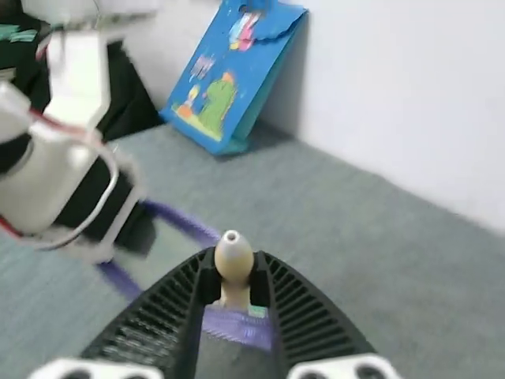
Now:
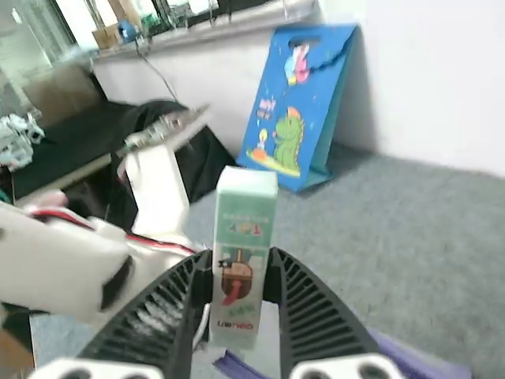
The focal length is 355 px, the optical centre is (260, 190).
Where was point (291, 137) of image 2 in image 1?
[220, 102]
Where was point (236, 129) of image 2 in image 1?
[165, 84]
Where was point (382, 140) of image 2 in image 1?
[302, 127]
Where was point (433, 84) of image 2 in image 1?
[359, 86]
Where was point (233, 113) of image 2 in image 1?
[164, 65]
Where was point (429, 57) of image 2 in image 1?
[362, 60]
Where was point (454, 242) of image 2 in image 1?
[342, 226]
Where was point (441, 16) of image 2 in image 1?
[381, 25]
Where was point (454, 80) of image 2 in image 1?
[376, 87]
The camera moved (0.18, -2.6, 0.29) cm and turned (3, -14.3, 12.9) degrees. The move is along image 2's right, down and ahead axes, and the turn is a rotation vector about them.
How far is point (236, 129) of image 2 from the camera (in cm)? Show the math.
In image 1: (165, 84)
Lens distortion: small
Without the rotation = (165, 84) rotated by (-3, 14.3, -12.9) degrees = (238, 121)
Disparity in y = 121 - 129 = -8 px, too small to triangulate
Depth by eye ≈ 104.6 cm
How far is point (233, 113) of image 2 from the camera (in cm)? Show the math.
In image 1: (164, 65)
Lens distortion: small
Without the rotation = (164, 65) rotated by (-3, 14.3, -12.9) degrees = (233, 104)
Disparity in y = 104 - 113 = -9 px, too small to triangulate
Depth by eye ≈ 101.1 cm
